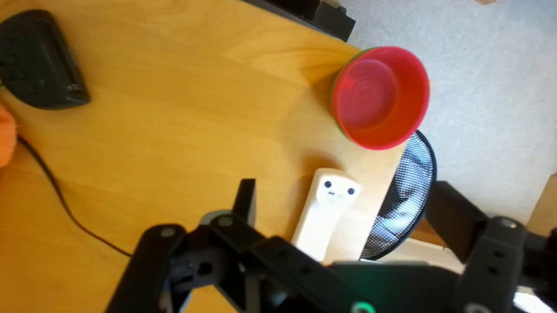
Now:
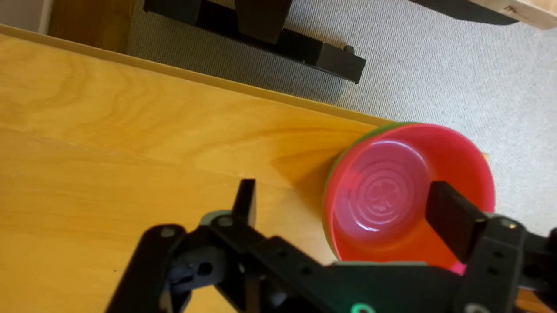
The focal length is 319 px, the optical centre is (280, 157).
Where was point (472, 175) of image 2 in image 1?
[418, 84]
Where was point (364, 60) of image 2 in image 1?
[353, 21]
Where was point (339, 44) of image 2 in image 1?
[334, 4]
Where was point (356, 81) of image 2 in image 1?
[345, 39]
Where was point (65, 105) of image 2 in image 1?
[174, 14]
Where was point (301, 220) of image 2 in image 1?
[313, 109]
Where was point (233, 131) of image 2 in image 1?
[278, 45]
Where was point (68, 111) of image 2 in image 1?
[175, 18]
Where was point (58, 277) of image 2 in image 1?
[158, 129]
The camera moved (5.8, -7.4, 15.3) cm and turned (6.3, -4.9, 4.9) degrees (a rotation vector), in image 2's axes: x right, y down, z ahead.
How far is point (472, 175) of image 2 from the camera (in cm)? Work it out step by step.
Match in image 1: (418, 84)
Lens distortion: small
Corrected for the turn = (418, 84) rotated by (-6.3, 4.9, -4.9) degrees = (443, 105)
Shift in y = 105 - 175 = -70 px
Pixels from centre = 105 - 157 = -52 px
Depth = (focal length × move down - pixels from centre × move ahead) / shift = (319 × (-7.4) - (-52) × 15.3) / (-70) = (-2360.6 - (-795.6)) / (-70) = -1565 / (-70) = 22.4 cm
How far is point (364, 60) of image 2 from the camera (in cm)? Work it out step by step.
Match in image 1: (353, 21)
Lens distortion: small
Corrected for the turn = (353, 21) rotated by (-6.3, 4.9, -4.9) degrees = (368, 52)
Shift in y = 52 - 60 = -8 px, too small to triangulate
Estimated depth ≈ 90.1 cm
